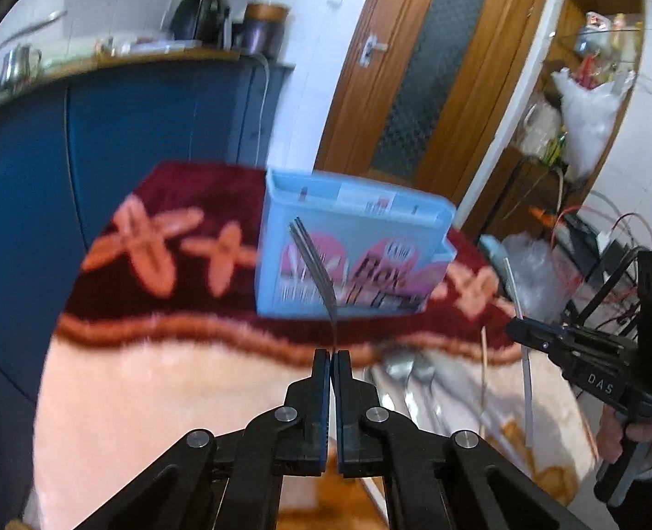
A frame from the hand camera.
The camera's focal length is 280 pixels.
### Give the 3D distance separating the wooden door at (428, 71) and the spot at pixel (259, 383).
1.491 m

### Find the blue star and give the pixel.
I can't tell, because I don't see any blue star.

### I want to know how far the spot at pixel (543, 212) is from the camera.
0.527 m

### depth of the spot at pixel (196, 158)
0.894 m

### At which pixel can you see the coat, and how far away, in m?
I'd need a view that shows the coat, and this one doesn't.

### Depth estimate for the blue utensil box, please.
0.221 m

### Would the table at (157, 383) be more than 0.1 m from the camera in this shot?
Yep

